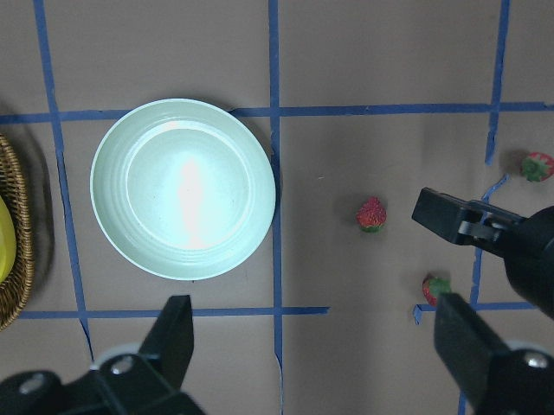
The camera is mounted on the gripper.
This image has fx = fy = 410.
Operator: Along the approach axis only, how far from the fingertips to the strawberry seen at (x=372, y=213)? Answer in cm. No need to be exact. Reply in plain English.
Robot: Only counting the approach direction, the strawberry seen at (x=372, y=213) is forward of the fingertip plane by 28 centimetres.
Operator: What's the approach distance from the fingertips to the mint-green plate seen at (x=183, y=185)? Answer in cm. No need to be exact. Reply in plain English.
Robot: Ignoring sideways offset, the mint-green plate seen at (x=183, y=185) is ahead of the fingertips along the tool axis by 29 centimetres.
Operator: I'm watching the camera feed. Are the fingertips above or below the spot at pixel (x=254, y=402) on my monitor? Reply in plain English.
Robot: The fingertips appear above the spot at pixel (x=254, y=402) in the photo.
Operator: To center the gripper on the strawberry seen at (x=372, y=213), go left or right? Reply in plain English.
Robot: Aligning the TCP with the strawberry seen at (x=372, y=213) requires a shift to the right.
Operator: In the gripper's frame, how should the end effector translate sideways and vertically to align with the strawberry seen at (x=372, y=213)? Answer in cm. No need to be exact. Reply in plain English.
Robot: The in-plane displacement from the gripper axis to the strawberry seen at (x=372, y=213) amounts to 8 centimetres to the right and 3 centimetres down.
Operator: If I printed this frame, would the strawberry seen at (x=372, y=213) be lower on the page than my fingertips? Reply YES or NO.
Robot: NO.
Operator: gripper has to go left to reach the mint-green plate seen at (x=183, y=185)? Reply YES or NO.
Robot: YES.
